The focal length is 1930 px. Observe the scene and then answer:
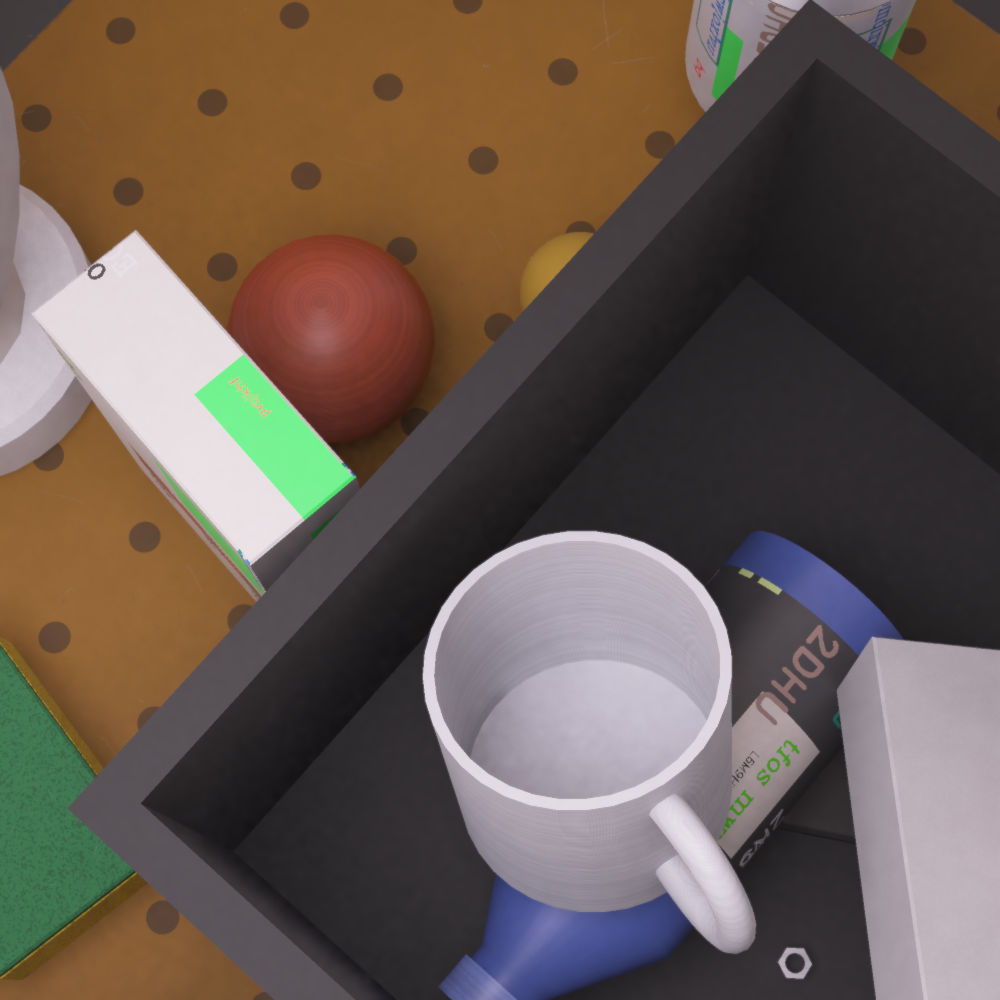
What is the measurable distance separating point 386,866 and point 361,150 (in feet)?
0.861

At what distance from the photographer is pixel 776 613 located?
1.954 feet

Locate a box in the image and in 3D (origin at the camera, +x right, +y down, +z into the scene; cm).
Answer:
[197,413], at (-8.2, -2.3, 52.2)

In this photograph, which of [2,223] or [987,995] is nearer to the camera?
[987,995]

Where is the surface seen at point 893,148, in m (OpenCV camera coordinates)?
(0.112, -0.100, 0.550)

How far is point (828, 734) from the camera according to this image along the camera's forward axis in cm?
59.8

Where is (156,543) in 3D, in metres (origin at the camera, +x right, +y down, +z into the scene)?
(-0.121, 0.015, 0.681)

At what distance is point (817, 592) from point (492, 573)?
11.9cm

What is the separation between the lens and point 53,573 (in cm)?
67.9

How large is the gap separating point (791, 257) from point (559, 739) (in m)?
0.192

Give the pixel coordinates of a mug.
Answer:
(592, 717)

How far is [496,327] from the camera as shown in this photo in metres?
0.700

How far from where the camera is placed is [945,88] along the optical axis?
723 mm

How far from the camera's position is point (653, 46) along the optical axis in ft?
2.388

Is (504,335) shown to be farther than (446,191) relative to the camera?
No

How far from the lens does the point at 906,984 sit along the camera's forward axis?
516 millimetres

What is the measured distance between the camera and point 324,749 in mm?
660

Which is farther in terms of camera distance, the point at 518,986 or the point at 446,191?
the point at 446,191

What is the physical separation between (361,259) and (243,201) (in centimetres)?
9.4
